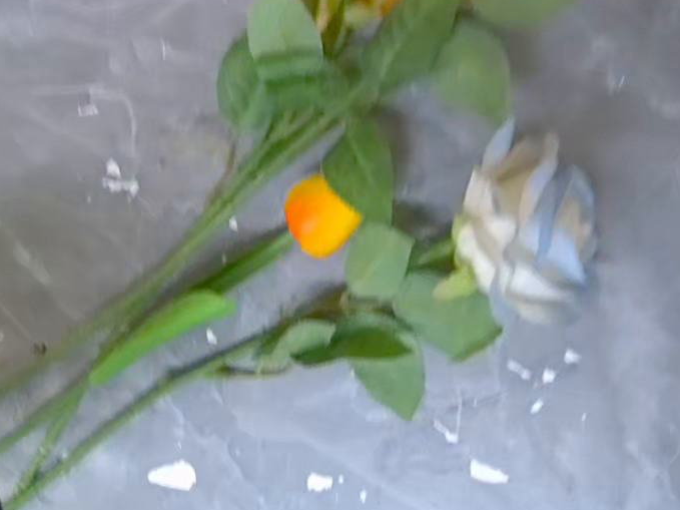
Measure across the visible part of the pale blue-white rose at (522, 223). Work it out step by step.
Physical span ≈ 6.2 cm
Edge pixels: (462, 205), (596, 247)
Span in pixels = √((596 − 462)² + (247 − 205)²) = 140 px
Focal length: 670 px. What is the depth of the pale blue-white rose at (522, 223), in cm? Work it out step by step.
Distance from the camera = focal length × physical span ÷ span in pixels = 670 × 6.2 ÷ 140 = 29.7 cm
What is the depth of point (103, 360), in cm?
37.0
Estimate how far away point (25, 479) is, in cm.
37.9
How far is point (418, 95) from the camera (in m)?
0.354
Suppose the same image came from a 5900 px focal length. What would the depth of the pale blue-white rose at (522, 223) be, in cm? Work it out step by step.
Distance from the camera = focal length × physical span ÷ span in pixels = 5900 × 6.2 ÷ 140 = 261.3 cm
